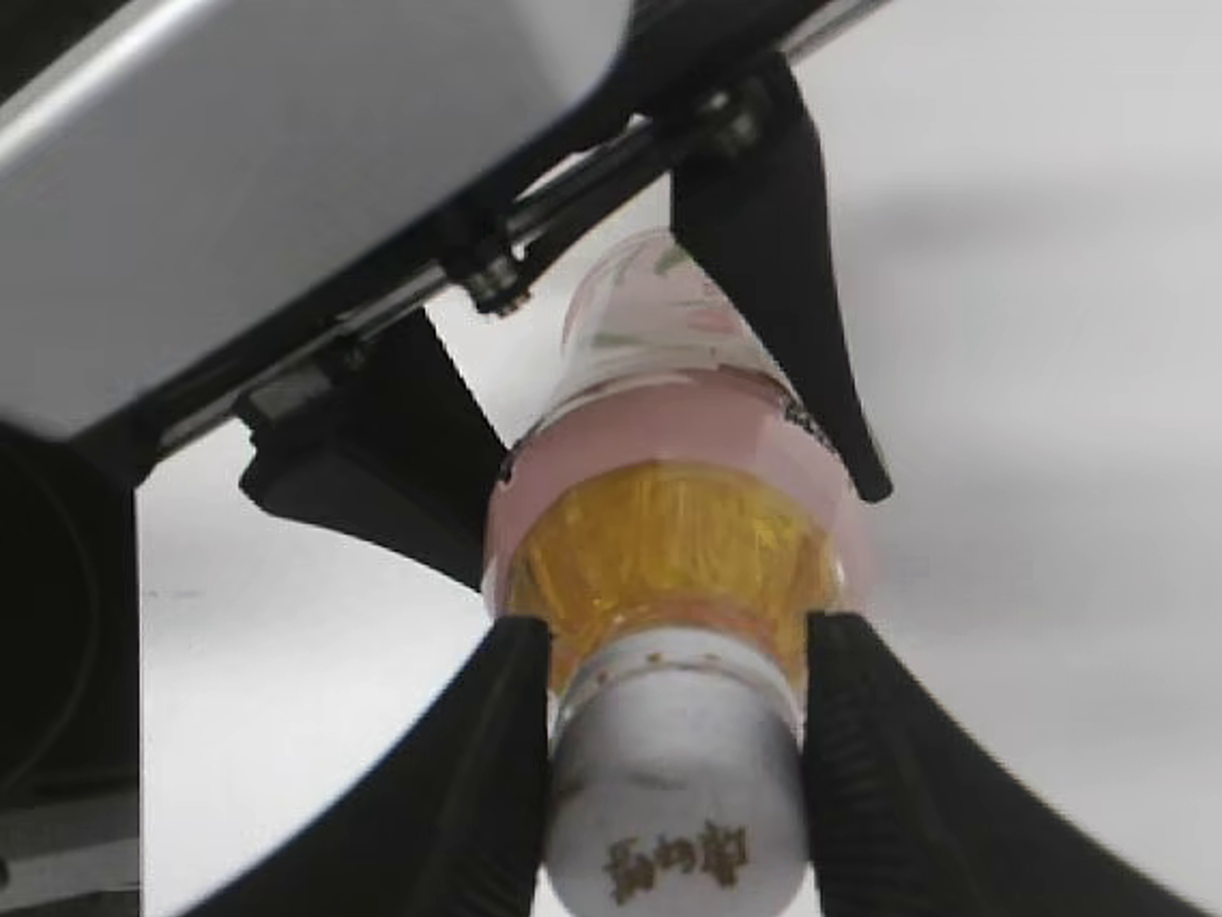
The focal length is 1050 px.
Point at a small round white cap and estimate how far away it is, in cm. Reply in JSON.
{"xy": [671, 806], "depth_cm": 10.1}
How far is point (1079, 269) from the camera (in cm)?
32.5
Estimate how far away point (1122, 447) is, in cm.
32.1
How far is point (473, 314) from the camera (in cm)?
33.0
